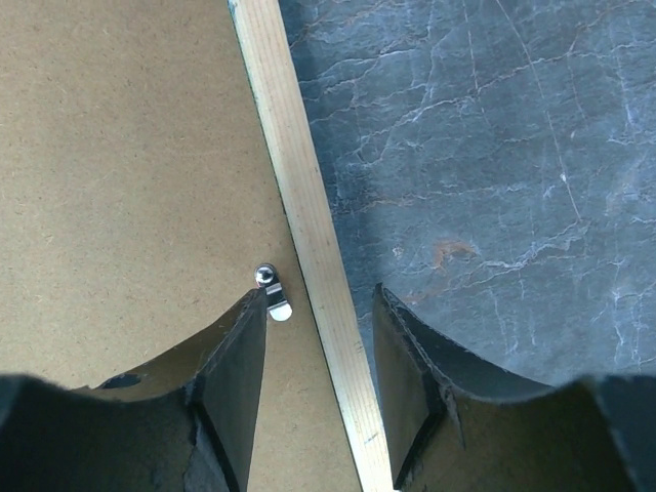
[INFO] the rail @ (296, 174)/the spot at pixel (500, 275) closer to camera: rail @ (296, 174)
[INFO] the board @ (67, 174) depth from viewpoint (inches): 6.0
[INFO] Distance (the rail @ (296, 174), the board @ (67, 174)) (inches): 3.1
